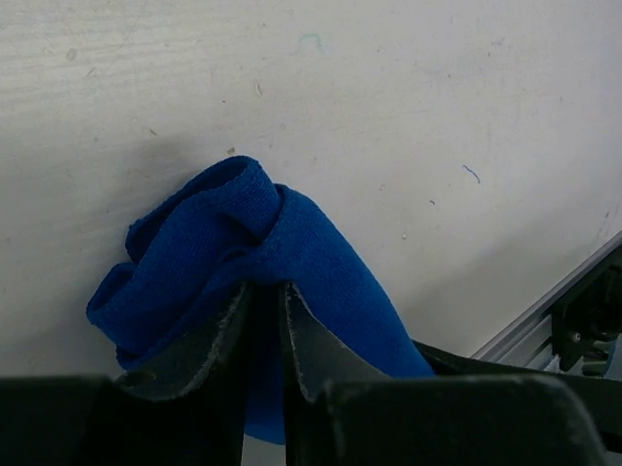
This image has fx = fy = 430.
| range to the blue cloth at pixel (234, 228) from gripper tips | 2.3 cm |
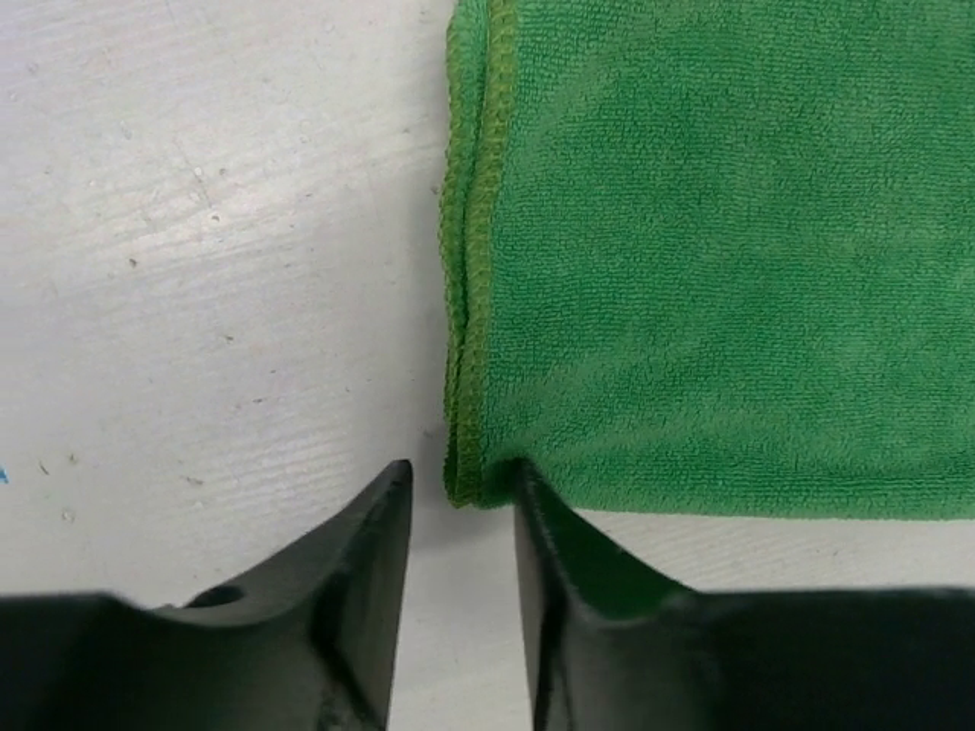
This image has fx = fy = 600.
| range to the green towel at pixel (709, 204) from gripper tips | 8.8 cm |
